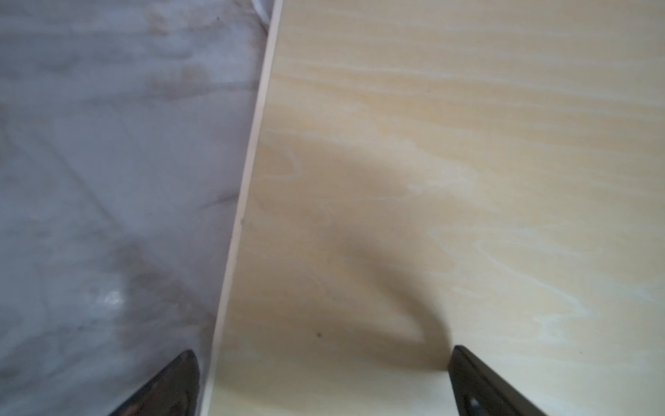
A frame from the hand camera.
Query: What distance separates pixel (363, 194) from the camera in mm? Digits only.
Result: 103
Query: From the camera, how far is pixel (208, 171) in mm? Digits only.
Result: 92
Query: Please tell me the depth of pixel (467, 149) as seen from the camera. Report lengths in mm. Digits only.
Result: 105
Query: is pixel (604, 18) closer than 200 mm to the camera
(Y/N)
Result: Y
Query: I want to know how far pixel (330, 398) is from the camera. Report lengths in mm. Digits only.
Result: 100
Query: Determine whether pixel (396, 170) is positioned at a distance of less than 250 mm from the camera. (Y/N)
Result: Y
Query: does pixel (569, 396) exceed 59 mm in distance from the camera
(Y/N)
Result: Y
